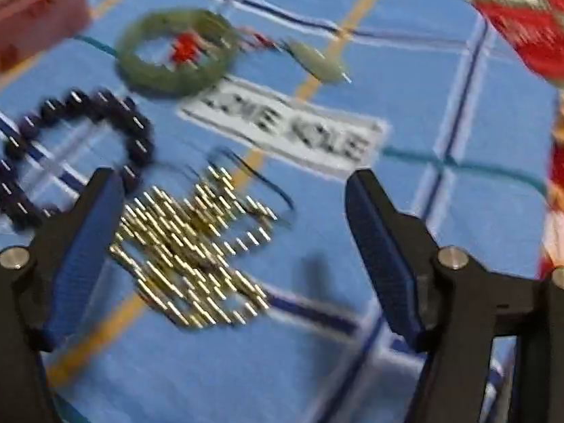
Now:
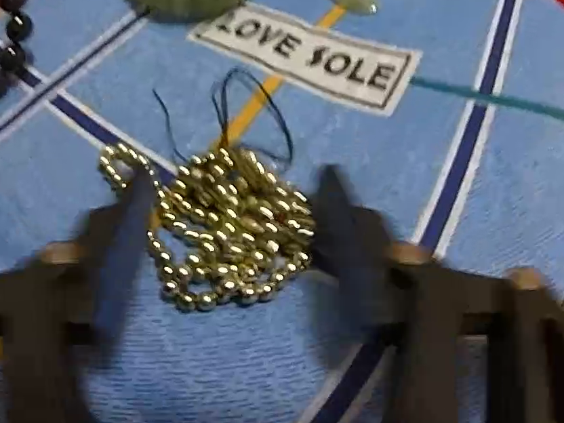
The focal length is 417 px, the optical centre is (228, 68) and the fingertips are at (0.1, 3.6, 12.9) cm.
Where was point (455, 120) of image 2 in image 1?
[417, 185]
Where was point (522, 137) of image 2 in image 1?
[480, 199]
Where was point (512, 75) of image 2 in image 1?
[473, 140]
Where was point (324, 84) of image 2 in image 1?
[302, 156]
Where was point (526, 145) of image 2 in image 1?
[483, 205]
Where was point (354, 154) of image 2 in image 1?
[332, 219]
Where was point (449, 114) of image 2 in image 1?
[414, 181]
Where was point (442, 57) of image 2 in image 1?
[410, 127]
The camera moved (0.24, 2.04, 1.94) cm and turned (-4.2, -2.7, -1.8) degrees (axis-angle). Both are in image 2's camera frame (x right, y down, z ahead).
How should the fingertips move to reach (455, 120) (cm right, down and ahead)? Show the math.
In image 1: (417, 185)
Lens distortion: too large to triangulate
Estimated depth ≈ 12.9 cm
Right of the camera ≈ 7.9 cm
Down from the camera ≈ 1.8 cm
Offset = (right, down, depth) - fingertips = (7.9, 1.8, 12.9) - (0.1, 3.6, 12.9) = (7.8, -1.8, 0.0) cm
Between the fingers? no
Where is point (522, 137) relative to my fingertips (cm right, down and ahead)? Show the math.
In image 1: (480, 199)
Lens distortion: too large to triangulate
Estimated depth ≈ 11.4 cm
Right of the camera ≈ 10.0 cm
Down from the camera ≈ 2.4 cm
Offset = (right, down, depth) - fingertips = (10.0, 2.4, 11.4) - (0.1, 3.6, 12.9) = (9.9, -1.2, -1.5) cm
Between the fingers? no
